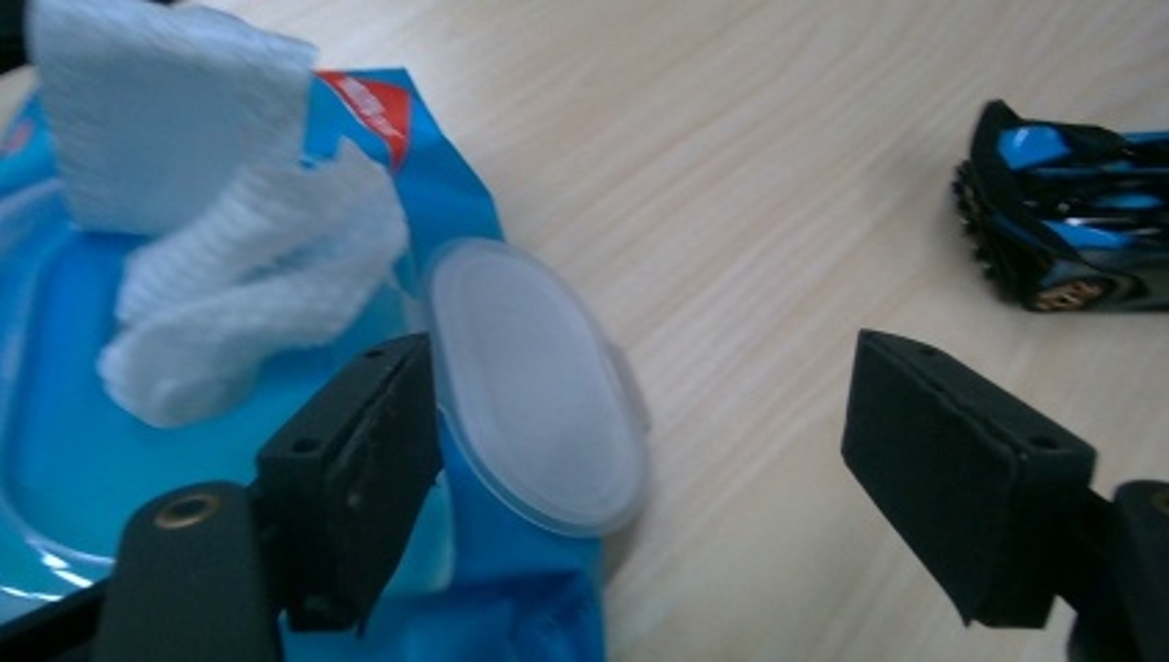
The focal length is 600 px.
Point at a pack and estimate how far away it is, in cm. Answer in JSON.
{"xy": [53, 415], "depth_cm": 9.6}
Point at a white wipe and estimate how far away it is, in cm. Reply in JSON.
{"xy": [208, 219], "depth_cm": 10.2}
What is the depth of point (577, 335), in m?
0.179
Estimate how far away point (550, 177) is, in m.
0.230
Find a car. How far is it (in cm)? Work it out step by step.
Location: (1071, 208)
Opposite edges: (1060, 122), (1060, 310)
Size in pixels = 310 - 122 = 188 px
Physical size: about 6.5 cm
Depth = focal length * physical size / size in pixels = 600 * 6.5 / 188 = 20.7 cm
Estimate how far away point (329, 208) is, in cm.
10.7
